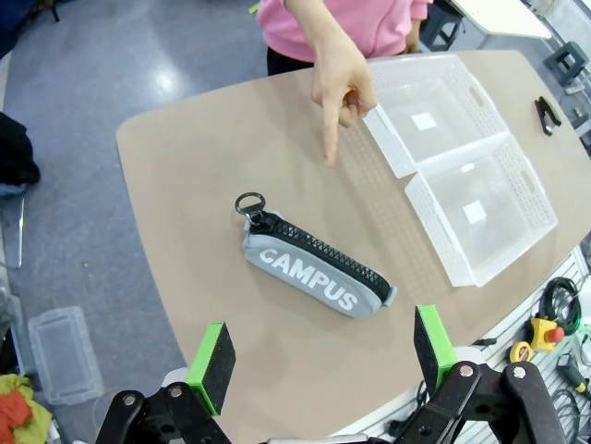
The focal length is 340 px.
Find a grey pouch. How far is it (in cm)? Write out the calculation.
Pixel: (286, 252)
Edge pixels: (247, 223), (377, 310)
Size in pixels = √((377 − 247)² + (310 − 223)²) = 156 px
Physical size ≈ 20.5 cm
Distance = focal length × physical size ÷ size in pixels = 340 × 20.5 ÷ 156 = 44.7 cm
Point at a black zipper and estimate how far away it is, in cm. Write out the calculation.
Pixel: (268, 224)
Edge pixels: (252, 218), (390, 290)
Size in pixels = √((390 − 252)² + (290 − 218)²) = 156 px
Physical size ≈ 20.3 cm
Distance = focal length × physical size ÷ size in pixels = 340 × 20.3 ÷ 156 = 44.2 cm
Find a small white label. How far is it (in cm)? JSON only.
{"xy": [423, 120], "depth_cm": 63.0}
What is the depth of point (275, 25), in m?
0.67
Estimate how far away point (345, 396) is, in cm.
45.0
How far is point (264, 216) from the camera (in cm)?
42.3
